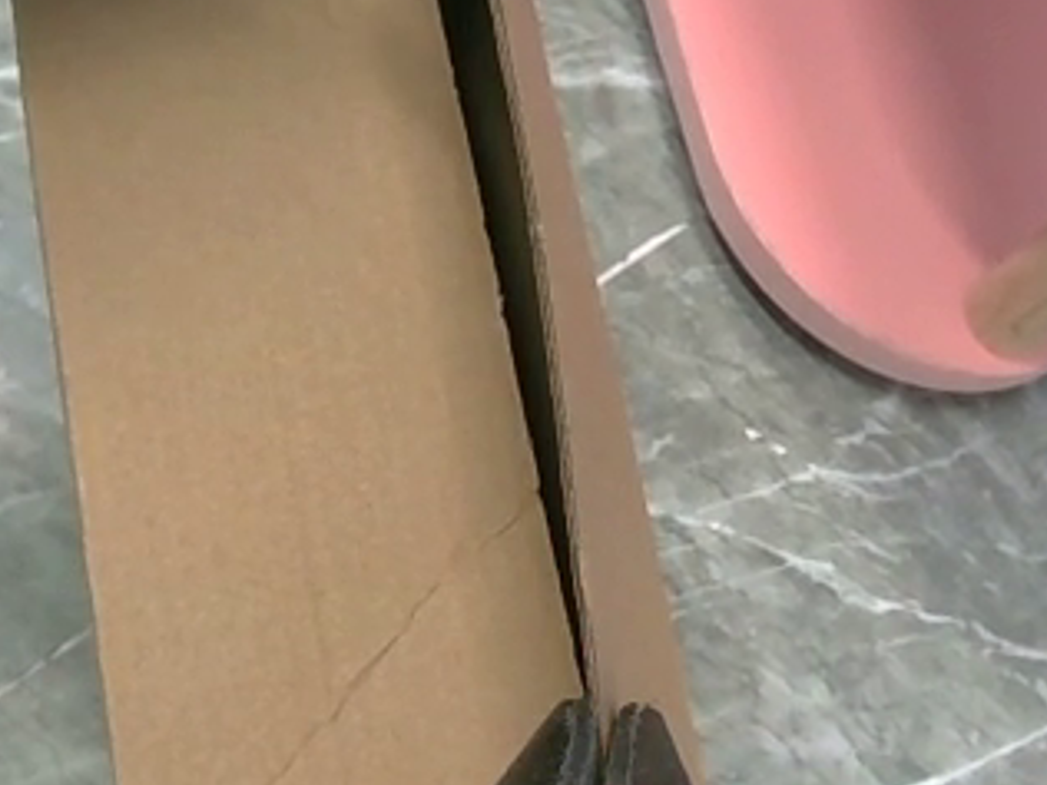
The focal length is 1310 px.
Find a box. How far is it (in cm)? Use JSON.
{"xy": [372, 541], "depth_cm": 17.7}
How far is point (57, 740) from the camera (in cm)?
32.9
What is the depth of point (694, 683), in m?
0.40
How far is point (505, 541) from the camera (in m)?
0.18
